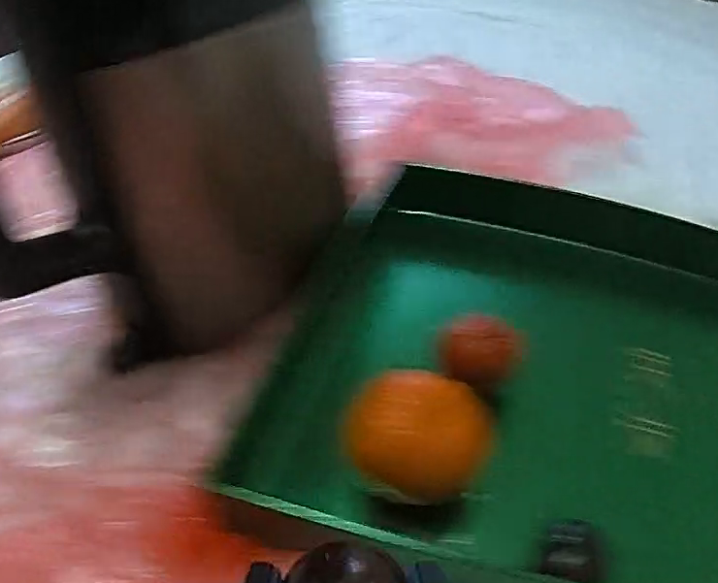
**Question:** Guess how far the surface at (x=609, y=275) is from the lens.
**Answer:** 0.296 metres

**Question:** In this photo, does the surface at (x=97, y=198) lie less than 0.35 metres from the point the shot was taken from?
**Answer:** Yes

**Question:** The surface at (x=343, y=190) is less than 0.7 metres from camera, true?
**Answer:** Yes

**Question:** which is deeper the surface at (x=696, y=131) or the surface at (x=625, y=528)
**Answer:** The surface at (x=696, y=131)

